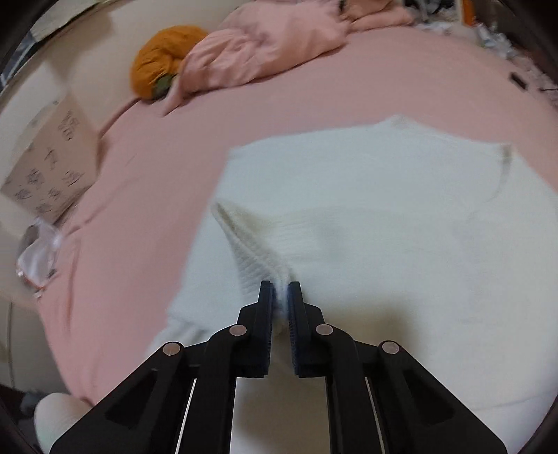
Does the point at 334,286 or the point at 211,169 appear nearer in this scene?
the point at 334,286

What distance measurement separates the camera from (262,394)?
114mm

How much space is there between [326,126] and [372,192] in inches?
4.39

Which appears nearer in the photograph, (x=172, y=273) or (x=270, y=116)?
(x=172, y=273)

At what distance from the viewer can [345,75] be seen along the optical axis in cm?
28.1

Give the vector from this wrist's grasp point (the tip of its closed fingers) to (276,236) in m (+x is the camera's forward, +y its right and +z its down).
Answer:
(0.032, -0.002, -0.035)

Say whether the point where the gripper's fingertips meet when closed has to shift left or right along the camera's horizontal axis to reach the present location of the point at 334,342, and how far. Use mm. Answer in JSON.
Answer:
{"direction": "right", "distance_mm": 19}

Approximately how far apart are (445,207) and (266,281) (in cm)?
15.0

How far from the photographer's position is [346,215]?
15.5 cm

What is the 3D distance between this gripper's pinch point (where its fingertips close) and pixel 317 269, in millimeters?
32

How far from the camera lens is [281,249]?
0.155m

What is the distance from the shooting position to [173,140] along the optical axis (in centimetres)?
32.4

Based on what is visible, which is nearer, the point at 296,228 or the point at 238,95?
the point at 296,228

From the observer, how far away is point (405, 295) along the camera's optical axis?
118 mm

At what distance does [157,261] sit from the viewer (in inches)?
7.84

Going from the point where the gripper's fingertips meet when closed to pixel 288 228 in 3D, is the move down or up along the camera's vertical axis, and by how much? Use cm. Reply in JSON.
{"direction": "up", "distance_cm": 4.1}

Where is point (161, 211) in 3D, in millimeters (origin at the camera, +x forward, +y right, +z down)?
(236, -142, -29)

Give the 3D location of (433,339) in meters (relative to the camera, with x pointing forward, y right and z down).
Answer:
(0.098, 0.099, 0.067)

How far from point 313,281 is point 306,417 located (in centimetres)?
9.5

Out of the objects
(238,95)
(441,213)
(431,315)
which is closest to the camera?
(431,315)

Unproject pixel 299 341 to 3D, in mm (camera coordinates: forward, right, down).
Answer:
(75, 8, 41)

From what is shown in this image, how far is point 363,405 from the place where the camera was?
0.041 m

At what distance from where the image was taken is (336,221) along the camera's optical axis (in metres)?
0.155

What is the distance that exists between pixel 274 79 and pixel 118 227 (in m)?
0.378

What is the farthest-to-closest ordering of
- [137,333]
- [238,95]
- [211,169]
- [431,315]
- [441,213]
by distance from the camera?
[238,95], [211,169], [137,333], [441,213], [431,315]

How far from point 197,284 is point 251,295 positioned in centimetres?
5.4

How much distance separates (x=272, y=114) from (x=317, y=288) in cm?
24.2
